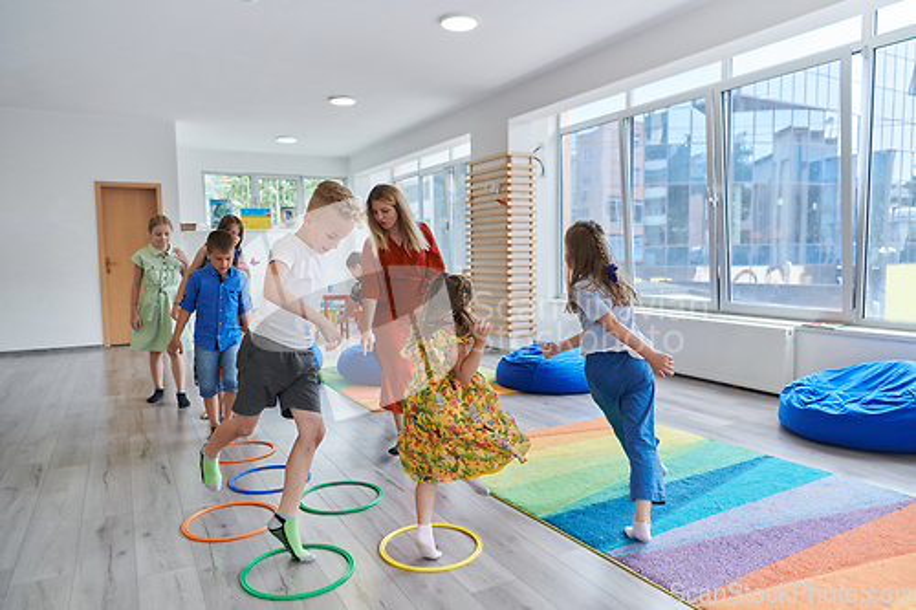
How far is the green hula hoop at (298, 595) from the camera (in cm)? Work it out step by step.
Endpoints: (239, 581), (354, 563)
True size ~ 37.4 cm
Size in pixels = sqrt((354 - 239)**2 + (581 - 563)**2) = 116 px
Focal length ~ 600 px
Depth = focal length * true size / size in pixels = 600 * 37.4 / 116 = 193.4 cm
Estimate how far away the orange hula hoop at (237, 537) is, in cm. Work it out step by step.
Endpoints: (180, 527), (275, 510)
True size ~ 37.5 cm
Size in pixels = sqrt((275 - 180)**2 + (527 - 510)**2) = 97 px
Depth = focal length * true size / size in pixels = 600 * 37.5 / 97 = 232.0 cm
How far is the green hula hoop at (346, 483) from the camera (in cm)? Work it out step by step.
Endpoints: (300, 503), (383, 494)
True size ~ 37.0 cm
Size in pixels = sqrt((383 - 300)**2 + (503 - 494)**2) = 83 px
Depth = focal length * true size / size in pixels = 600 * 37.0 / 83 = 267.5 cm
